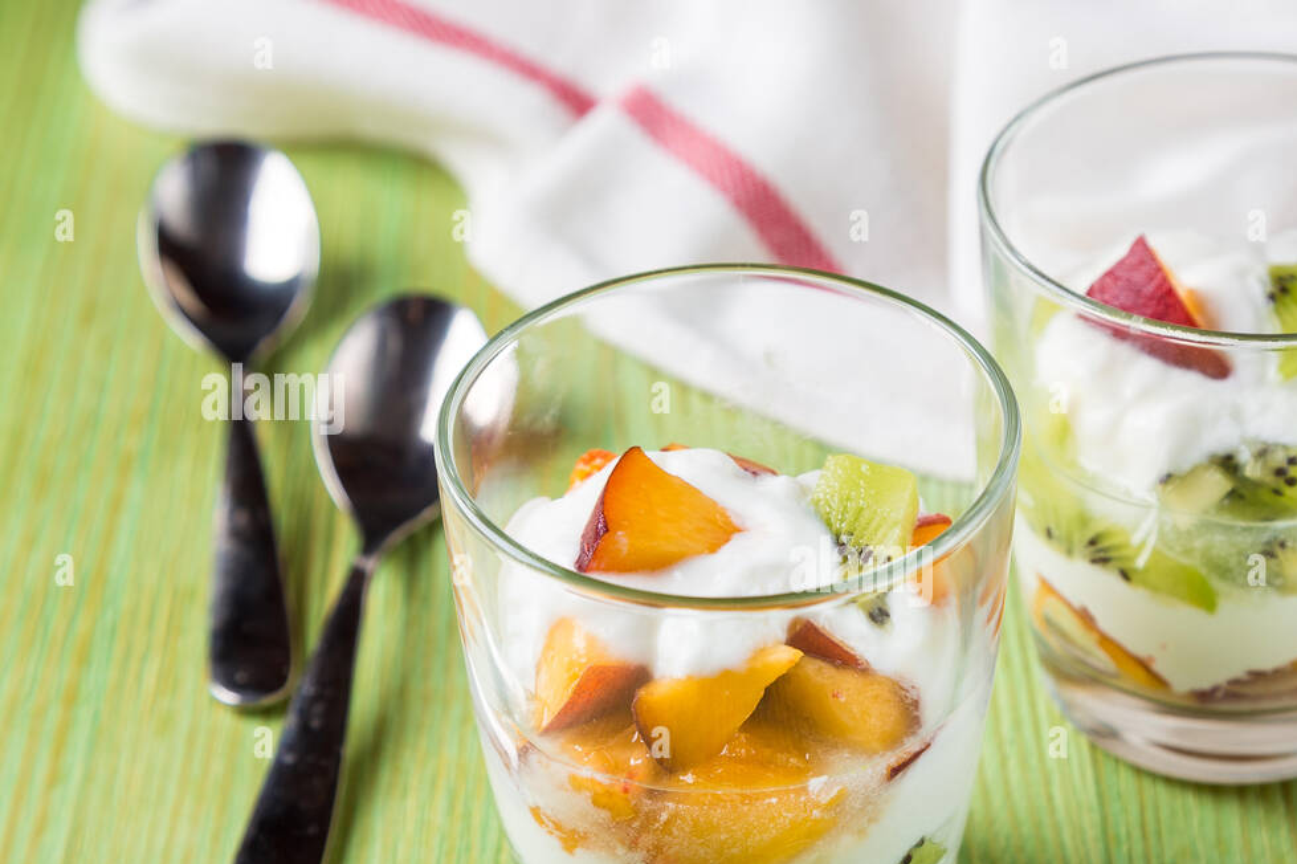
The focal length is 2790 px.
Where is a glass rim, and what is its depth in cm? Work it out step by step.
Location: (735, 603)
Edges: (436, 448), (1020, 443)
Apparent size = sqrt((1020 - 436)**2 + (448 - 443)**2) = 584 px
True size ~ 7.5 cm
Distance = focal length * true size / apparent size = 2790 * 7.5 / 584 = 35.8 cm
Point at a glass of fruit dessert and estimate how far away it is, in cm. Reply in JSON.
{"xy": [734, 631], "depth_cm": 34.9}
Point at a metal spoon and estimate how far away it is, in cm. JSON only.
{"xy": [383, 512], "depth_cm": 48.0}
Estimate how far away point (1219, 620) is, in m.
0.419
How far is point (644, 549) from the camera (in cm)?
36.6
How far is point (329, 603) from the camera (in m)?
0.471
